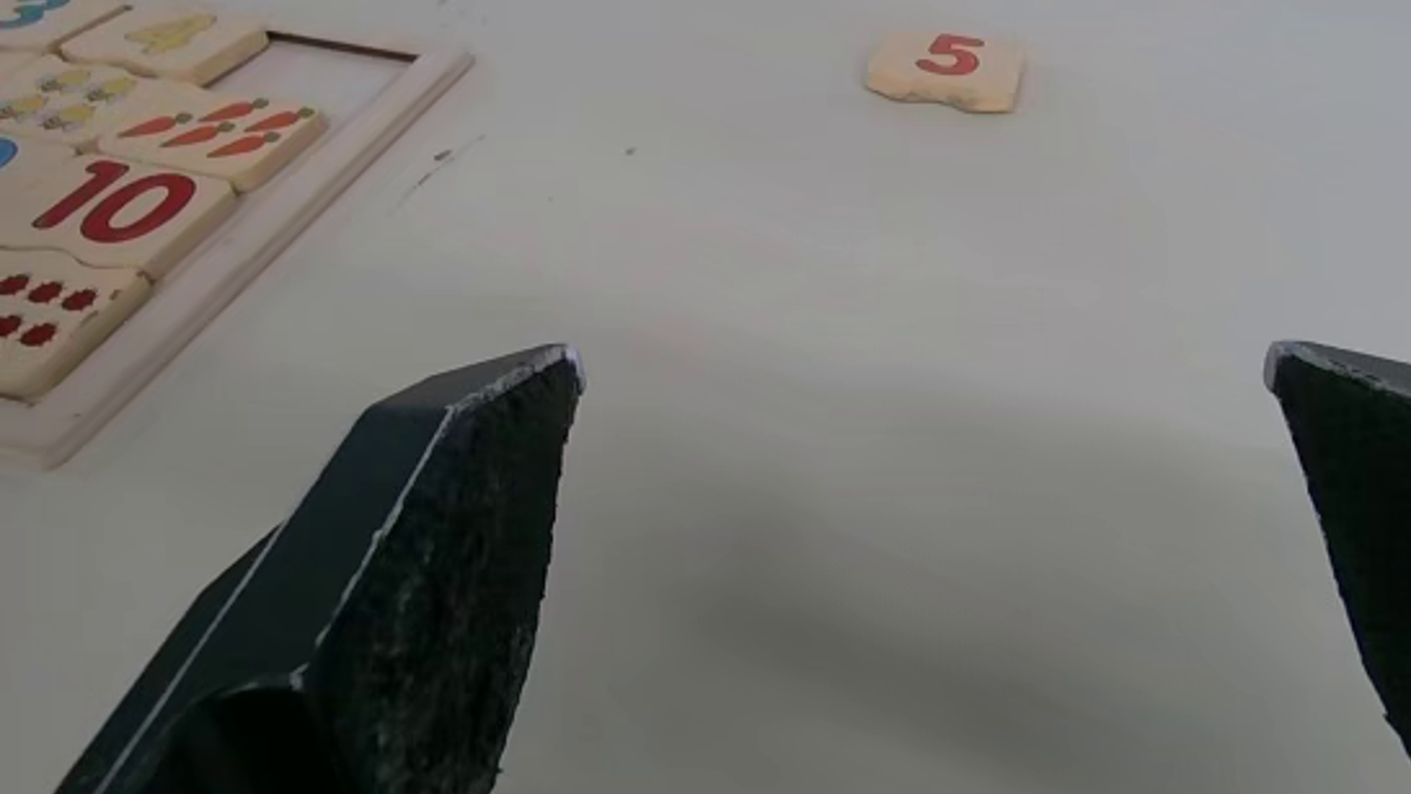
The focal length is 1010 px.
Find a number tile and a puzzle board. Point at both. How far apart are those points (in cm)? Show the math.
Number tile: at (972, 73), depth ≈ 23.8 cm
Puzzle board: at (164, 166), depth ≈ 19.5 cm
Offset in the image plane ≈ 16.7 cm
Depth offset = 23.8 − 19.5 = 4.3 cm
Straight-line distance = √(offset in the image plane² + depth offset²) = √(16.7² + 4.3²) = 17.2 cm
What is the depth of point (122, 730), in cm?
5.5
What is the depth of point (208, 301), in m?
0.172
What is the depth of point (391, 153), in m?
0.209
